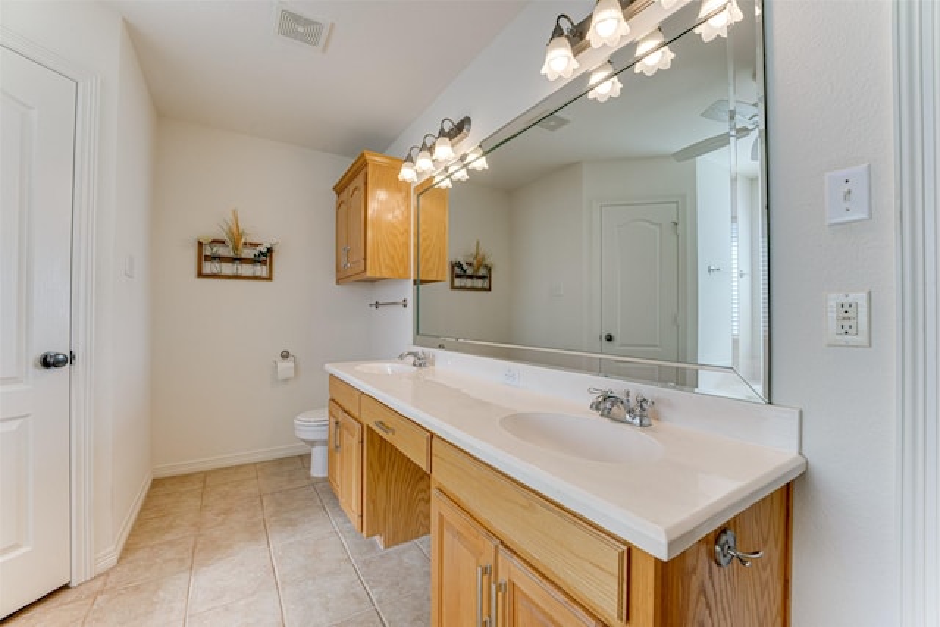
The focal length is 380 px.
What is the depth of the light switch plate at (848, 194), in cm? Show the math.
Endpoints: (848, 167), (848, 222)
True size: about 10.9 cm
Size in pixels = 222 - 167 = 55 px
Distance = focal length * true size / size in pixels = 380 * 10.9 / 55 = 75.3 cm
